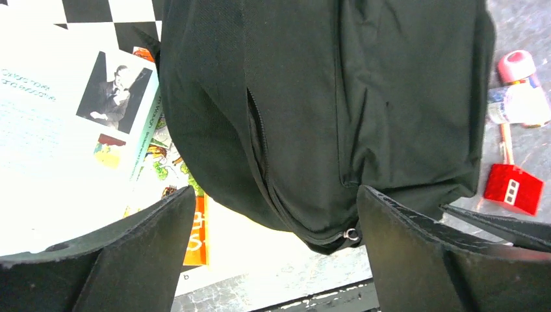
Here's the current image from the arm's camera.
sensor-to-surface at (436,80) distance (millimetres)	344
dist the bag @ (363,97) to the red block @ (513,188) (millimetres)	349
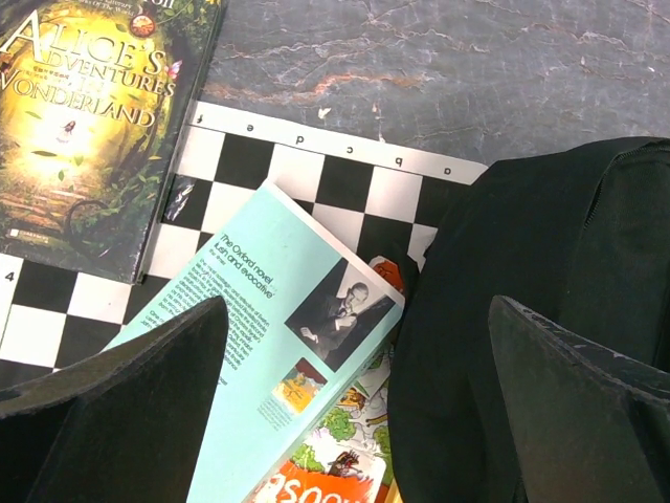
sensor-to-surface at (474,53) distance (millimetres)	347
dist the surface at (593,440) to the teal book @ (269,346) (millimetres)	222
